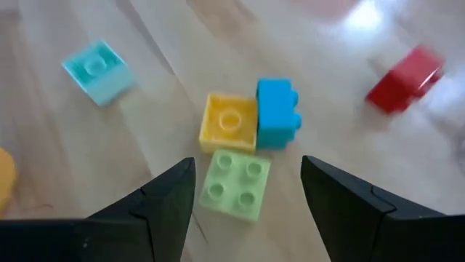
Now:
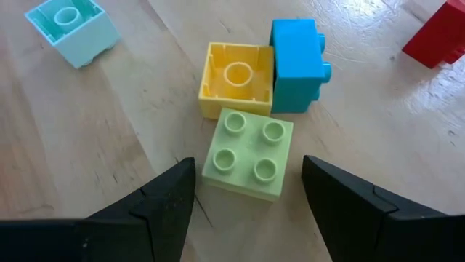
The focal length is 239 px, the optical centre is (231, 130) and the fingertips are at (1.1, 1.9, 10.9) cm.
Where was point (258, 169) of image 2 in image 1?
[241, 199]
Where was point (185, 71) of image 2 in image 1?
[188, 112]
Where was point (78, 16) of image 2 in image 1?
[104, 66]
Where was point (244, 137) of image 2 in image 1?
[231, 173]
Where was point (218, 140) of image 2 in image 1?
[212, 175]
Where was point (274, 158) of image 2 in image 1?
[254, 190]
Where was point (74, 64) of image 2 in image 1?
[98, 103]
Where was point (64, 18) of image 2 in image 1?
[93, 68]
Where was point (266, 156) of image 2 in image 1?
[248, 189]
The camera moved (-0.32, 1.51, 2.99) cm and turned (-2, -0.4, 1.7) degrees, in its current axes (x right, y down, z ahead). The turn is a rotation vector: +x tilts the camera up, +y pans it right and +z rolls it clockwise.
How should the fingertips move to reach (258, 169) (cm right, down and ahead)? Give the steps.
In image 1: (241, 199)
Lens distortion: small
With the camera's turn undone = (241, 199) rotated by (2, 0.4, -1.7) degrees = (244, 190)
Shift in y = 190 − 169 = 21 px
Pixels from centre = 190 − 130 = 60 px
Depth = (focal length × move down − pixels from centre × move ahead) ÷ shift = (239 × 1.51 − 60 × 2.99) ÷ 21 = (360.89 − 179.4) ÷ 21 = 181.49 ÷ 21 = 8.6 cm
Right of the camera = (x − centre x) × depth ÷ focal length = (258 − 231) × 8.6 ÷ 239 = 1.0 cm
Down from the camera = (y − centre y) × depth ÷ focal length = (169 − 130) × 8.6 ÷ 239 = 1.4 cm
Offset = (right, down, depth) − fingertips = (1.0, 1.4, 8.6) − (1.1, 1.9, 10.9) = (-0.1, -0.5, -2.3) cm
Between the fingers? maybe
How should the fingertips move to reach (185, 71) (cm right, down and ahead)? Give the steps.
In image 1: (188, 112)
Lens distortion: small
With the camera's turn undone = (188, 112) rotated by (2, 0.4, -1.7) degrees = (189, 105)
Shift in y = 105 − 71 = 34 px
Pixels from centre = 105 − 130 = -25 px
Depth = (focal length × move down − pixels from centre × move ahead) ÷ shift = (239 × 1.51 − (-25) × 2.99) ÷ 34 = (360.89 − (-74.75)) ÷ 34 = 435.64 ÷ 34 = 12.8 cm
Right of the camera = (x − centre x) × depth ÷ focal length = (185 − 231) × 12.8 ÷ 239 = -2.5 cm
Down from the camera = (y − centre y) × depth ÷ focal length = (71 − 130) × 12.8 ÷ 239 = -3.2 cm
Offset = (right, down, depth) − fingertips = (-2.5, -3.2, 12.8) − (1.1, 1.9, 10.9) = (-3.6, -5.1, 1.9) cm
Between the fingers? no
